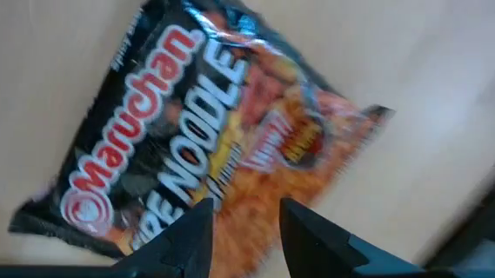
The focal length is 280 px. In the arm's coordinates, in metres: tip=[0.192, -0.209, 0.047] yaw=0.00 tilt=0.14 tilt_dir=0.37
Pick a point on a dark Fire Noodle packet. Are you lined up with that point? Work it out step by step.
Dark Fire Noodle packet: at (198, 161)
Spot straight below the gripper: (234, 186)
Gap right in the picture: about -0.016 m
Gap up in the picture: about 0.013 m
Picture right, in the arm's axes = (cos(yaw), sin(yaw)) = (cos(0.00), sin(0.00)) = (1.000, 0.000)
Picture up, in the arm's axes = (-sin(yaw), cos(yaw)) = (0.000, 1.000)
Move = gap right * picture right + gap up * picture up = -0.016 * (1.000, 0.000) + 0.013 * (0.000, 1.000) = (-0.016, 0.013) m
Target = tip + move = (0.192, -0.209) + (-0.016, 0.013) = (0.176, -0.196) m
Length of the move = sqrt((-0.016)^2 + 0.013^2) = 0.021 m
Lined up (within 0.02 m)? 0.021 >= 0.02, so no
